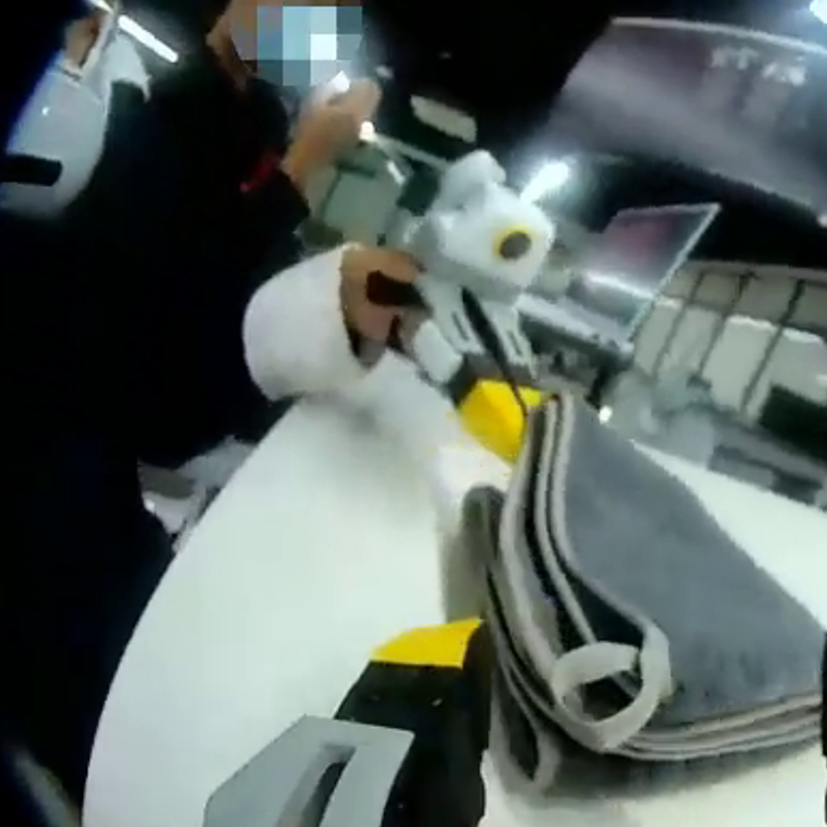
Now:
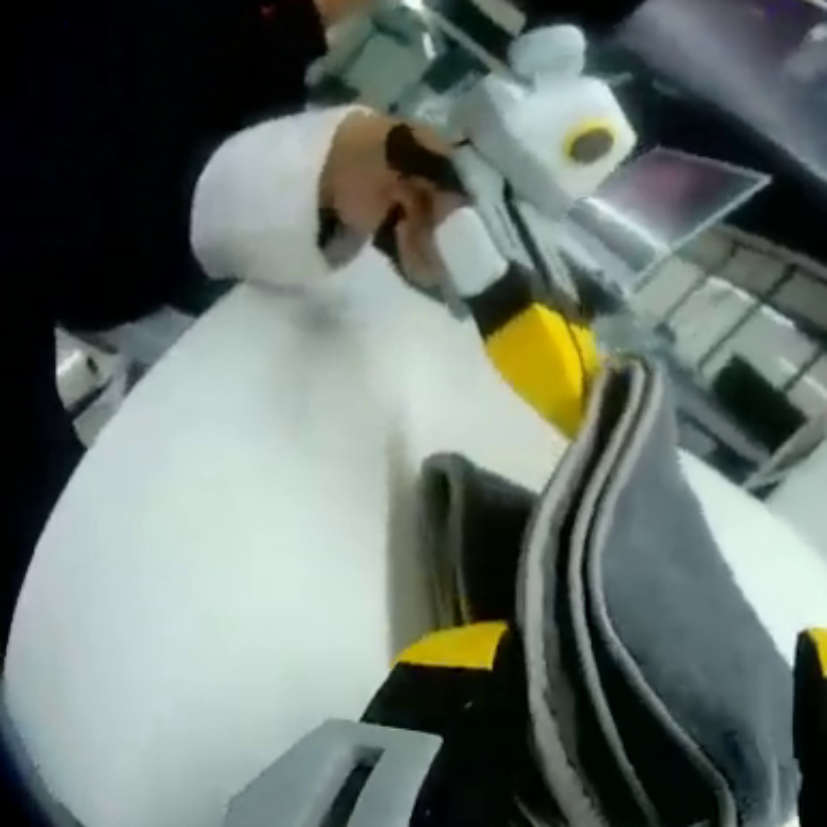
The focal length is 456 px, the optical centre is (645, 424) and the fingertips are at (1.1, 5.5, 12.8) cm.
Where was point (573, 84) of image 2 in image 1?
[485, 205]
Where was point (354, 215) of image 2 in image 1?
[370, 328]
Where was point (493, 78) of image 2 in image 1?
[434, 209]
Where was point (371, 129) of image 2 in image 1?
[364, 262]
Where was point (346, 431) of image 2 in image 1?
[393, 496]
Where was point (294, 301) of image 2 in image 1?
[339, 403]
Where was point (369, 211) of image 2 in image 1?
[379, 323]
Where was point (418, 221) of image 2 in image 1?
[408, 329]
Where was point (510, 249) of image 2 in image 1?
[464, 343]
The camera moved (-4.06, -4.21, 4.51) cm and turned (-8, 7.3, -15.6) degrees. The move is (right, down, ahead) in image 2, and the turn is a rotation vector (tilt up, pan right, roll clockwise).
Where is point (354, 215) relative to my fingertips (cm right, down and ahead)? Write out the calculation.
In image 1: (370, 328)
Lens distortion: too large to triangulate
Estimated depth ≈ 18.0 cm
Right of the camera ≈ -14.9 cm
Down from the camera ≈ -10.7 cm
Offset = (right, down, depth) - fingertips = (-14.9, -10.7, 18.0) - (1.1, 5.5, 12.8) = (-16.0, -16.2, 5.2) cm
Would the fingertips close on that exact spot? no
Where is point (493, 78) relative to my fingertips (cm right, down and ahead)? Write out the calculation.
In image 1: (434, 209)
Lens distortion: too large to triangulate
Estimated depth ≈ 15.6 cm
Right of the camera ≈ -7.0 cm
Down from the camera ≈ -16.0 cm
Offset = (right, down, depth) - fingertips = (-7.0, -16.0, 15.6) - (1.1, 5.5, 12.8) = (-8.1, -21.5, 2.8) cm
Would the fingertips close on that exact spot? no
